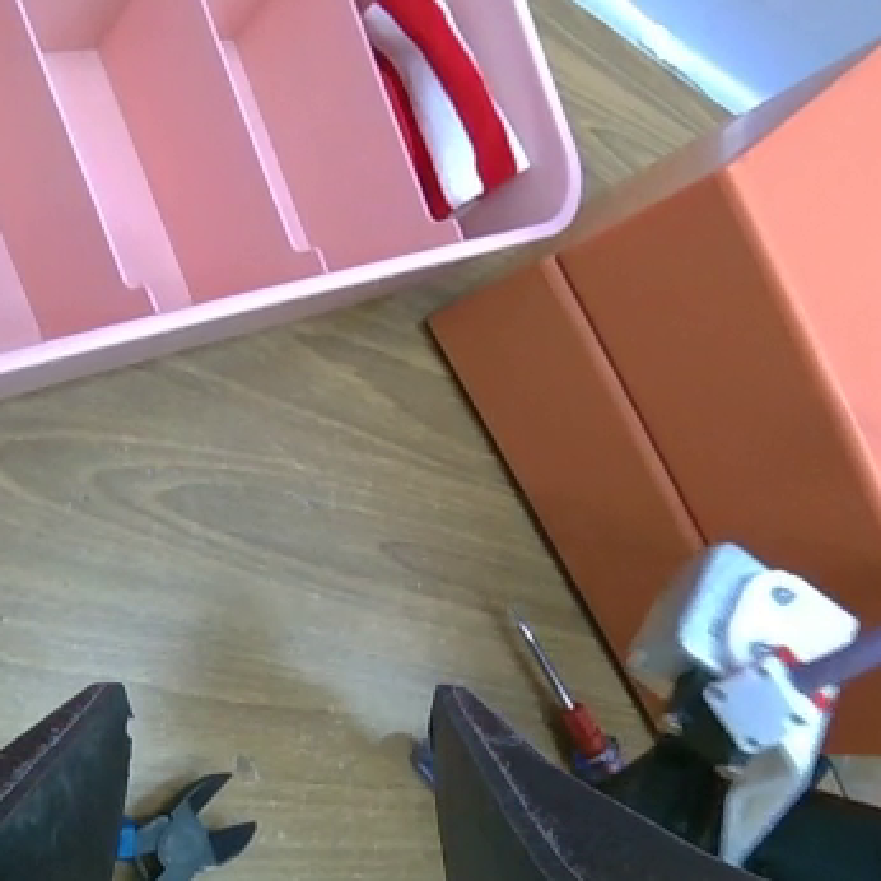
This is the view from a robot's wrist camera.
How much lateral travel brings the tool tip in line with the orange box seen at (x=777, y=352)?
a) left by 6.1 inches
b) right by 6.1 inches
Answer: b
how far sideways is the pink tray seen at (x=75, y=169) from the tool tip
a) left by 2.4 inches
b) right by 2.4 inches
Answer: a
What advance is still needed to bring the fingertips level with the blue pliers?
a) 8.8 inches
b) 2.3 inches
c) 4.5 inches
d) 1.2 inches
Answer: b
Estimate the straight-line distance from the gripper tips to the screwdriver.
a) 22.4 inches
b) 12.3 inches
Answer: b
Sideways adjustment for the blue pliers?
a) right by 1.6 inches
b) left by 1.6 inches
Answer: b
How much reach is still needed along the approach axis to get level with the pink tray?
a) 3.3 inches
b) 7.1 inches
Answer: b
